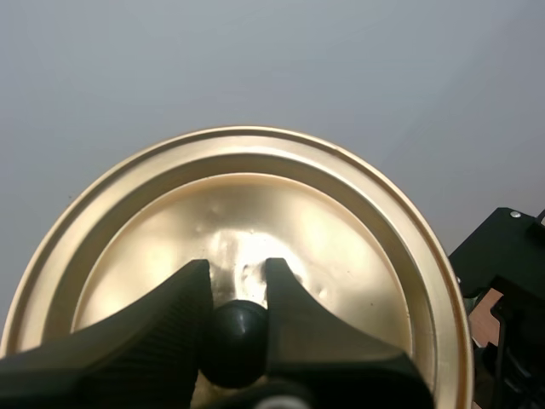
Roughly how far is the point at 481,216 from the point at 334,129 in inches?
12.28

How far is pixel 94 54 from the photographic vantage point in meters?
0.269

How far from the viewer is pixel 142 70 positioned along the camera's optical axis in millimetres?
283

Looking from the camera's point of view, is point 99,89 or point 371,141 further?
point 371,141

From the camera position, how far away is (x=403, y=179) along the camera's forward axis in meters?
0.428

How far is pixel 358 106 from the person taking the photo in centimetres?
35.5

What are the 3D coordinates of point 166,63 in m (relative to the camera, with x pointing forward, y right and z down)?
(0.284, -0.097, -0.121)

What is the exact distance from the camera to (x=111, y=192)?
13.9 centimetres

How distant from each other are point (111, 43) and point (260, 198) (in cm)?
21.6

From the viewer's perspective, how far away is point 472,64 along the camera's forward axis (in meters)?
0.366

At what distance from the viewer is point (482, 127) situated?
419 millimetres

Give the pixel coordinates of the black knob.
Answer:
(235, 336)

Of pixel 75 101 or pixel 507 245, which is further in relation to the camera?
pixel 75 101

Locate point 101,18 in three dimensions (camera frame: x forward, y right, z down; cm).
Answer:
(25.8, -13.9, -14.6)

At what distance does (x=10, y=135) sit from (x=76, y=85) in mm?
75

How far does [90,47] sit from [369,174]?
255 mm

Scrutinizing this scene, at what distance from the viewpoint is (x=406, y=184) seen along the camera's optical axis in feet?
1.426

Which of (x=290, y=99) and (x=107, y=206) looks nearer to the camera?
(x=107, y=206)
